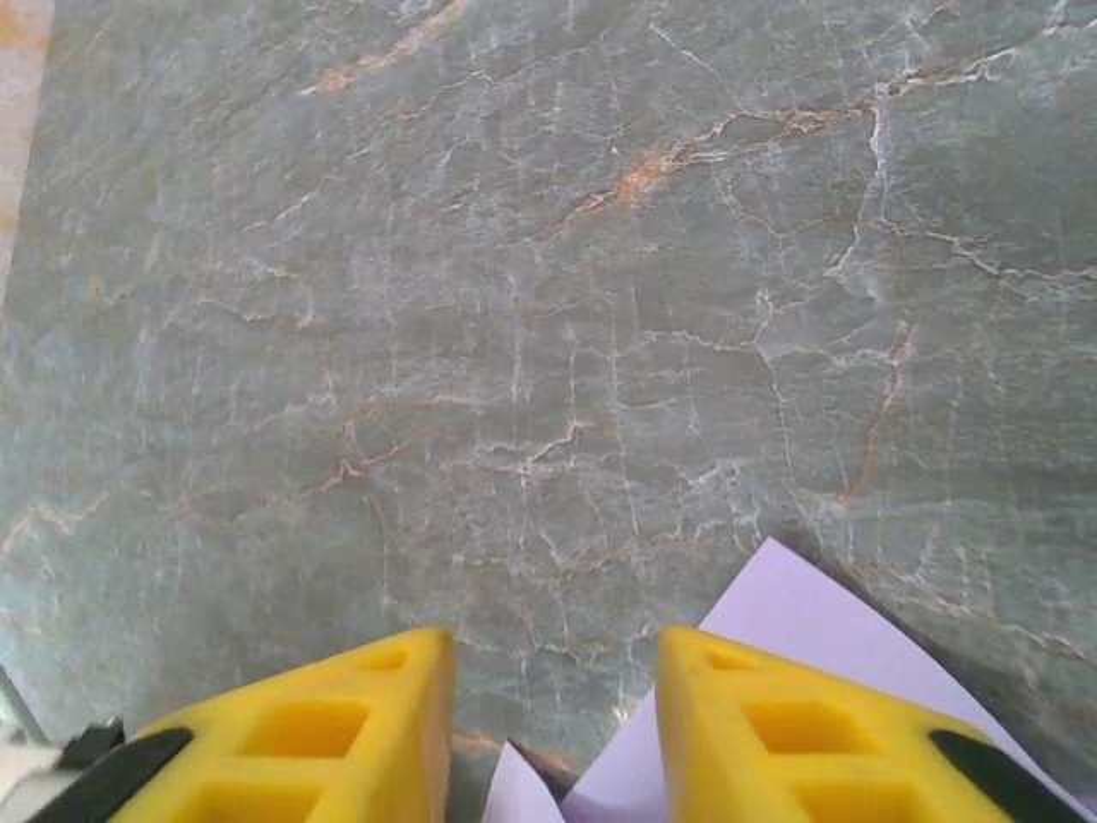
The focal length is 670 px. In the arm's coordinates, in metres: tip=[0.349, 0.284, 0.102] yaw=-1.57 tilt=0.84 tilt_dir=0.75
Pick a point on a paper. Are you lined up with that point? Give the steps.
Paper: at (782, 607)
Spot straight below the gripper: (763, 588)
Error right in the image ≈ 0.004 m
Error up in the image ≈ -0.004 m
Image right, in the arm's axes = (cos(yaw), sin(yaw)) = (cos(-1.57), sin(-1.57)) = (0.001, -1.000)
Image up, in the arm's axes = (-sin(yaw), cos(yaw)) = (1.000, 0.001)
Move = error right × image right + error up × image up = 0.004 × (0.001, -1.000) + (-0.004) × (1.000, 0.001) = (-0.004, -0.004) m
Goal = tip + move = (0.349, 0.284) + (-0.004, -0.004) = (0.345, 0.280) m
Distance to move = √((-0.004)² + (-0.004)²) = 0.006 m
Lined up (within 0.02 m)? 0.006 < 0.02, so yes
